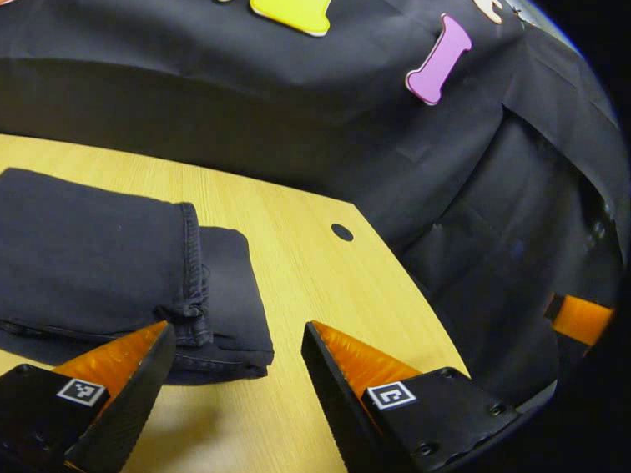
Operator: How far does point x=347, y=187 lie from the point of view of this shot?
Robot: 62.3 centimeters
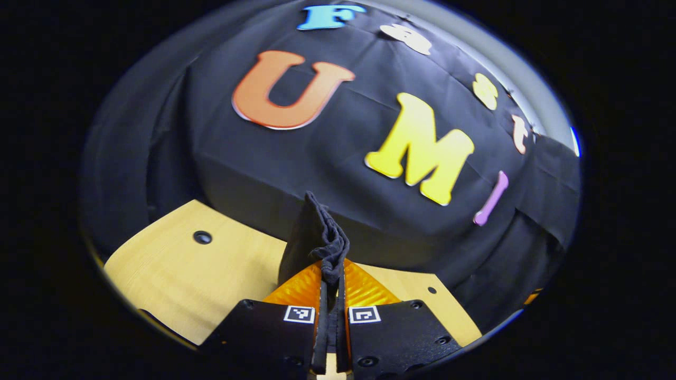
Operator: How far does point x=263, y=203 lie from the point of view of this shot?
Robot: 41.1 centimeters
